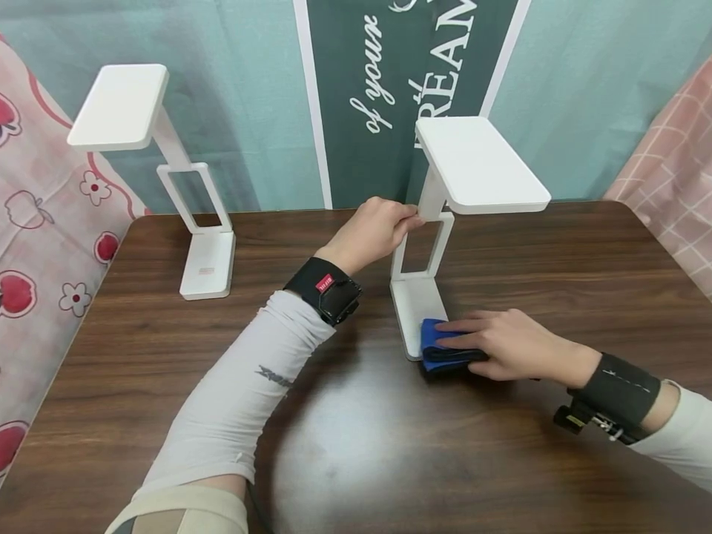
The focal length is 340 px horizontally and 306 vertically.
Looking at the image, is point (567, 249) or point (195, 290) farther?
point (567, 249)

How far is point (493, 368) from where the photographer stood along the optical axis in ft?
1.306

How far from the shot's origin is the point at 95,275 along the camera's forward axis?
0.587m

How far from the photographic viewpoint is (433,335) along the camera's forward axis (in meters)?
0.459

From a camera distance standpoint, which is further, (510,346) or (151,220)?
(151,220)

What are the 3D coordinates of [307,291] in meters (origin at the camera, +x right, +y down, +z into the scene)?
(-0.049, 0.028, 0.346)

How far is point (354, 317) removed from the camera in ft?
1.797

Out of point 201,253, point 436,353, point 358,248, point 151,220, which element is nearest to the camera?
point 358,248

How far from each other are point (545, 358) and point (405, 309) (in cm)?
20.7

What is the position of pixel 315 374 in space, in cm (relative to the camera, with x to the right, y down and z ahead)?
(-5.7, 16.9, 48.2)

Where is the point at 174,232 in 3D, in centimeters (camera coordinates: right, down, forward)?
(-34.6, -7.3, 65.1)

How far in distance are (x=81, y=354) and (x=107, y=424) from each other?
0.429 feet

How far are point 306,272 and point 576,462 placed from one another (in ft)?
1.369

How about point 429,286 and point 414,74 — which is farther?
point 429,286

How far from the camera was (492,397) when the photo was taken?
46.1 cm

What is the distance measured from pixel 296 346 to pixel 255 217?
443 mm

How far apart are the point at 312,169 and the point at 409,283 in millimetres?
283

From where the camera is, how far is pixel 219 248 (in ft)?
1.933

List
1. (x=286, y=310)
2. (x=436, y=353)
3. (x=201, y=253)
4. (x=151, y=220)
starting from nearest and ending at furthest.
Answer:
(x=286, y=310), (x=436, y=353), (x=201, y=253), (x=151, y=220)

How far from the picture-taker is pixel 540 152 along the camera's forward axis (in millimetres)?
623

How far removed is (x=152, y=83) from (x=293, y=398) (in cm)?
45.0

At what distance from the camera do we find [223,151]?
56.5cm

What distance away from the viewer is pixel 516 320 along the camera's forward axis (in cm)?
39.8
